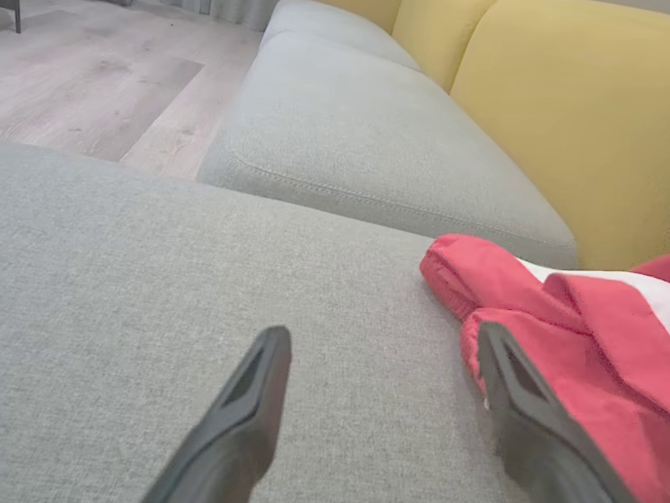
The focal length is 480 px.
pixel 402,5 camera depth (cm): 255
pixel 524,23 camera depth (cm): 117
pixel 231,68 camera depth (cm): 240
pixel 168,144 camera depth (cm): 144
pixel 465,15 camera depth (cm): 160
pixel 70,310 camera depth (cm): 25
